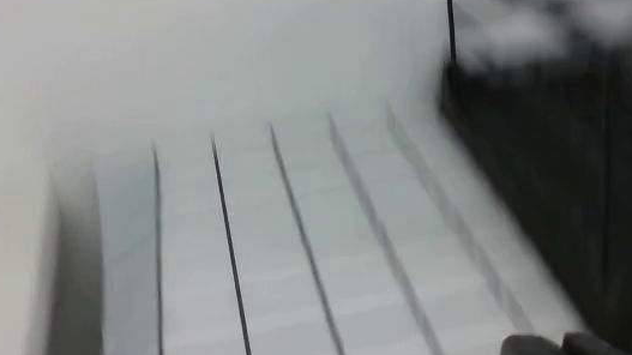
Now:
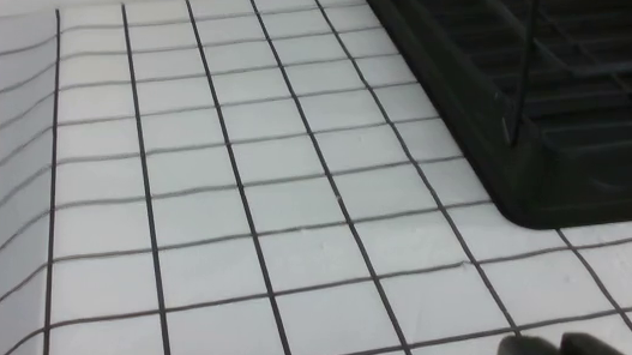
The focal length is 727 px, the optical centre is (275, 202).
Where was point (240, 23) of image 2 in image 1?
[321, 141]
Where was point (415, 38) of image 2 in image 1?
[494, 152]
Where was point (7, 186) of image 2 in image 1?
[115, 325]
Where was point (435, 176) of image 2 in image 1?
[527, 300]
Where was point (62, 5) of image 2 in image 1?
[157, 137]
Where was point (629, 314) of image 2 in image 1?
out of view
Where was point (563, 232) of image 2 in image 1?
out of view
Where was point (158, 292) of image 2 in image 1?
out of view
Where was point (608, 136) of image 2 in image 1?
out of view
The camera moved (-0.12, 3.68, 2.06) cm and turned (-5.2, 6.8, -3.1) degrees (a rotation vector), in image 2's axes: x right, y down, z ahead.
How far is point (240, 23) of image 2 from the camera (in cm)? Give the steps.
Same point in image 1: (321, 141)
Lens distortion: small
With the camera's turn undone = (321, 141) rotated by (5.2, -6.8, 3.1) degrees = (240, 74)
Parallax in y = 74 - 23 = 51 px
Pixels from centre = 74 - 202 = -128 px
Depth = (focal length * move down - pixels from centre * move ahead) / parallax = (727 * 3.68 - (-128) * 2.06) / 51 = (2675.36 - (-263.68)) / 51 = 2939.04 / 51 = 57.6 cm
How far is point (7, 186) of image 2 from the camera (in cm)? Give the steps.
Same point in image 1: (115, 325)
Lens distortion: small
With the camera's turn undone = (115, 325) rotated by (5.2, -6.8, 3.1) degrees = (19, 250)
Parallax in y = 250 - 186 = 64 px
Pixels from centre = 250 - 202 = 48 px
Depth = (focal length * move down - pixels from centre * move ahead) / parallax = (727 * 3.68 - 48 * 2.06) / 64 = (2675.36 - 98.88) / 64 = 2576.48 / 64 = 40.3 cm
